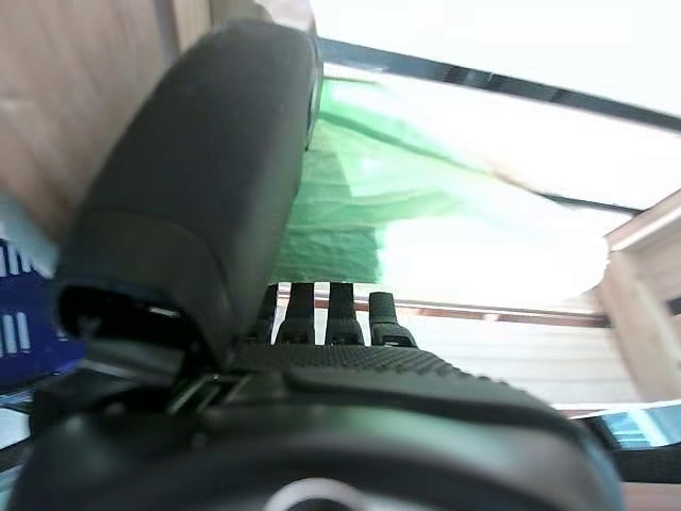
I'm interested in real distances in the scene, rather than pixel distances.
(1) Can you measure pixel x=504, y=366 to pixel x=33, y=314? Tell me briefly.
Solution: Looks like 59.8cm.
(2) what depth is pixel x=28, y=314 at
Tell me briefly.
Solution: About 46.6cm from the camera.
(3) Depth to pixel x=46, y=366, please. Tell me briefly.
Solution: I'd say 45.1cm.
